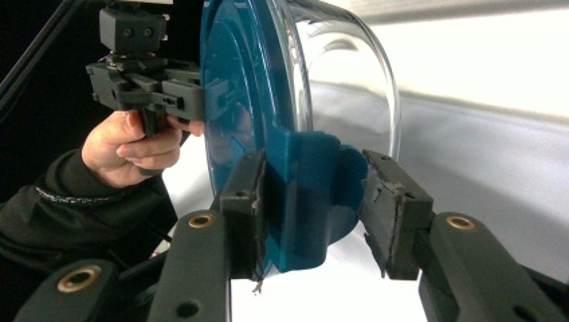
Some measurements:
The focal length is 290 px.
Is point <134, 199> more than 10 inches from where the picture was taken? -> yes
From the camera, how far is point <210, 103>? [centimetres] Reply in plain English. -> Point <210, 103> has a depth from the camera of 19.5 centimetres.
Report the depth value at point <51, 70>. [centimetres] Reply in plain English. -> Point <51, 70> has a depth from the camera of 89.6 centimetres.
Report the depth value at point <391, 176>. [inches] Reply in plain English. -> The distance between the lens and point <391, 176> is 3.2 inches.
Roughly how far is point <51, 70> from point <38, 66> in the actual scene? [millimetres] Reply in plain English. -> A straight line from point <51, 70> to point <38, 66> would be 32 millimetres long.
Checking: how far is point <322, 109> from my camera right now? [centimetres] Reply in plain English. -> Point <322, 109> appears at a camera distance of 33.4 centimetres.
